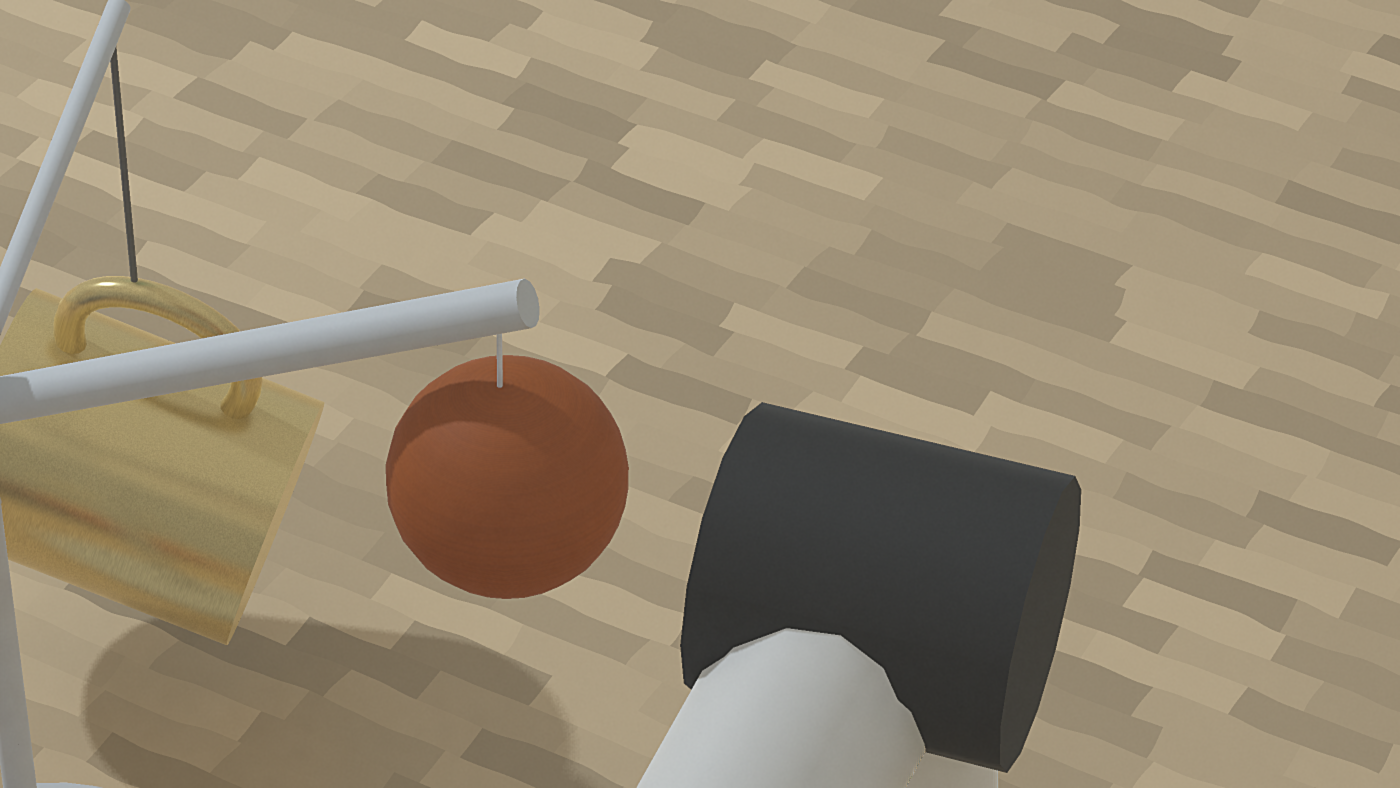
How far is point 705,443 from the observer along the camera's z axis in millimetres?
1440

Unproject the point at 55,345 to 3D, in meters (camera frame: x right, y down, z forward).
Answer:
(-0.206, -0.015, 1.259)

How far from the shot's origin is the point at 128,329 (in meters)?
1.281

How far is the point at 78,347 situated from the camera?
1258 millimetres

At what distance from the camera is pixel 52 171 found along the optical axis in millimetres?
1143

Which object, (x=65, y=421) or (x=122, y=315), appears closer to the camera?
(x=65, y=421)

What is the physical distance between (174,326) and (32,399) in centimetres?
39.2

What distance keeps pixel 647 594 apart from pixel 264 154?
0.968 ft

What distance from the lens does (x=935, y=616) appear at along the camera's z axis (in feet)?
2.675

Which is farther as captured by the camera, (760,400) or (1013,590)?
(760,400)

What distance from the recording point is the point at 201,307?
4.068 feet

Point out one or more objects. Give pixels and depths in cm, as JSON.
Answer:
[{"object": "mug", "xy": [149, 466], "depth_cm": 125.0}]

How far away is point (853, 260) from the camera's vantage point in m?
1.524

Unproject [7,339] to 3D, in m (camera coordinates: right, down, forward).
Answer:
(-0.220, -0.017, 1.255)

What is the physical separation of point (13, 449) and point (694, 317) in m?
0.331

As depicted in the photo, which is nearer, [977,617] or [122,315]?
[977,617]

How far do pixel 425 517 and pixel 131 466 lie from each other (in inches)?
8.63

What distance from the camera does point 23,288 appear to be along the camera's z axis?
4.923ft
